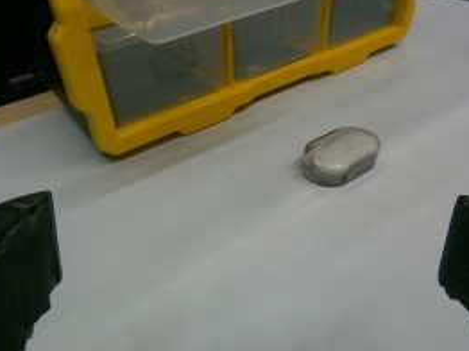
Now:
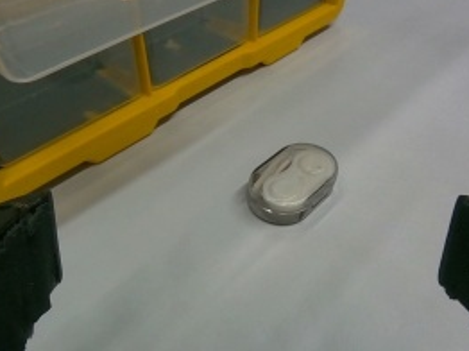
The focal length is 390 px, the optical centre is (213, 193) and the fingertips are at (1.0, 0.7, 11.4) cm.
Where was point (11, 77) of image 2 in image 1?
[149, 40]
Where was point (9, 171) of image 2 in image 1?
[123, 129]
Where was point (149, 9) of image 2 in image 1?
[238, 7]
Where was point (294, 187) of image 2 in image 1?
[340, 157]
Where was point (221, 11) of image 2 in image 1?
[297, 29]
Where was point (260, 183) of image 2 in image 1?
[312, 153]
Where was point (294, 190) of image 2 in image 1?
[339, 158]
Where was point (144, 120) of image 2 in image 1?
[224, 106]
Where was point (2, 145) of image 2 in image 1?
[120, 111]
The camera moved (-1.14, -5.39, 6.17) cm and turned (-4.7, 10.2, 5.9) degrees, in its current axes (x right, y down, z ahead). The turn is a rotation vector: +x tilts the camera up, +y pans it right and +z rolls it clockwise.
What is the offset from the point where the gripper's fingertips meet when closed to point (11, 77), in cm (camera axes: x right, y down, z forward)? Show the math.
Match in image 1: (149, 40)
Lens distortion: small
Corrected for the turn = (149, 40) rotated by (4.7, -10.2, -5.9) degrees = (52, 5)
Parallax in y = 5 - 77 = -72 px
Pixels from centre = 5 - 193 = -188 px
Depth = (focal length * move down - pixels from centre * move ahead) / parallax = (390 * (-5.39) - (-188) * 6.17) / (-72) = (-2102.1 - (-1159.96)) / (-72) = -942.14 / (-72) = 13.1 cm
Right of the camera = (x - centre x) * depth / focal length = (11 - 213) * 13.1 / 390 = -6.8 cm
Down from the camera = (y - centre y) * depth / focal length = (77 - 193) * 13.1 / 390 = -3.9 cm
From the fingertips = (right, down, depth) - fingertips = (-6.8, -3.9, 13.1) - (1.0, 0.7, 11.4) = (-7.8, -4.6, 1.7) cm
Would closing now pinch that exact spot? no
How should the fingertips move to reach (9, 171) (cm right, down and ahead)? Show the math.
Match in image 1: (123, 129)
Lens distortion: small
Corrected for the turn = (123, 129) rotated by (4.7, -10.2, -5.9) degrees = (35, 105)
Parallax in y = 105 - 171 = -66 px
Pixels from centre = 105 - 193 = -88 px
Depth = (focal length * move down - pixels from centre * move ahead) / parallax = (390 * (-5.39) - (-88) * 6.17) / (-66) = (-2102.1 - (-542.96)) / (-66) = -1559.14 / (-66) = 23.6 cm
Right of the camera = (x - centre x) * depth / focal length = (9 - 213) * 23.6 / 390 = -12.3 cm
Down from the camera = (y - centre y) * depth / focal length = (171 - 193) * 23.6 / 390 = -1.3 cm
From the fingertips = (right, down, depth) - fingertips = (-12.3, -1.3, 23.6) - (1.0, 0.7, 11.4) = (-13.3, -2.0, 12.2) cm
Would closing now pinch that exact spot? no
